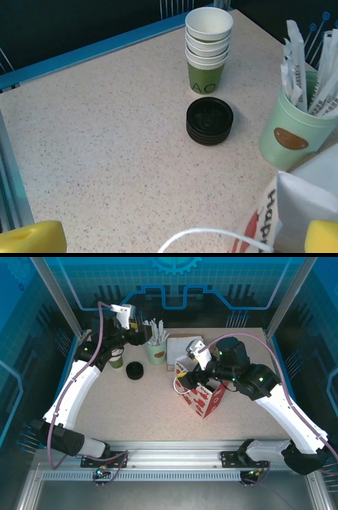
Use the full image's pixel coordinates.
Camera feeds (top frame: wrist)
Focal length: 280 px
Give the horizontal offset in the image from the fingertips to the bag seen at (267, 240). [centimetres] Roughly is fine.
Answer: 6cm right to line up with the bag seen at (267, 240).
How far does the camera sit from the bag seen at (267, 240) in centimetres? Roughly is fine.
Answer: The depth is 21cm.
